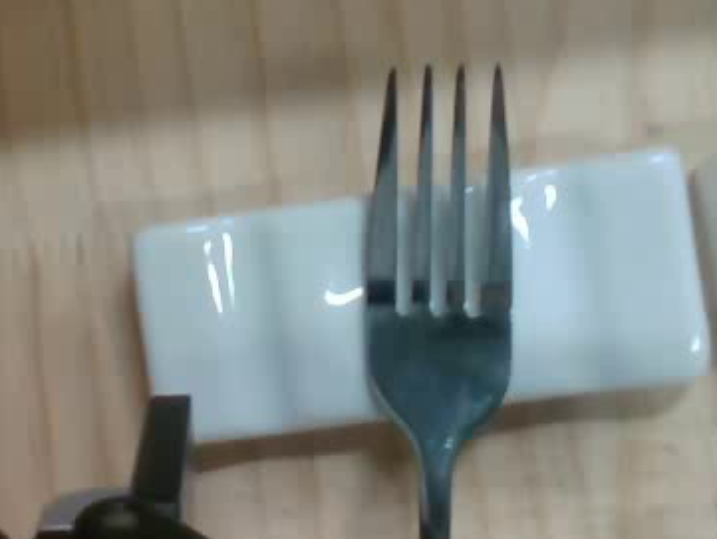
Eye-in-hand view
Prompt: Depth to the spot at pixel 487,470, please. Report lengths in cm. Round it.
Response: 25 centimeters

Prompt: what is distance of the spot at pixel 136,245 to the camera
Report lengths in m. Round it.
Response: 0.24 meters

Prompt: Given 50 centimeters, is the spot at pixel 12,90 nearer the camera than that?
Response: yep

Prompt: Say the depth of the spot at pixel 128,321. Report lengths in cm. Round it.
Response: 26 centimeters

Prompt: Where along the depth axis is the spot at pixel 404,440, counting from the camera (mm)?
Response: 250 millimeters

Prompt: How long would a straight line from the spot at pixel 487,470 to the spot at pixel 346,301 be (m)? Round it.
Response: 0.05 meters

